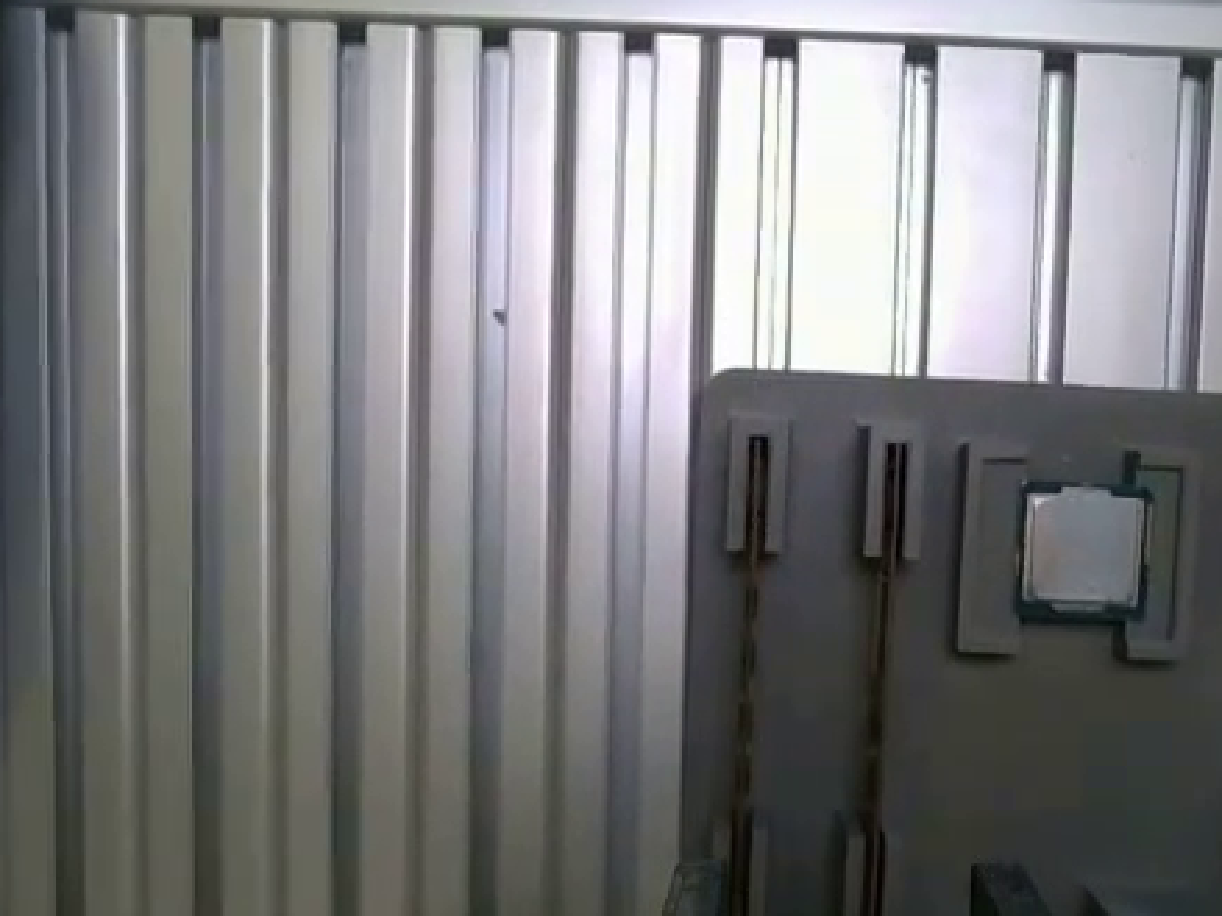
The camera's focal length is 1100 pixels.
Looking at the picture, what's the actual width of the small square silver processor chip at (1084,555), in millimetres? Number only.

34

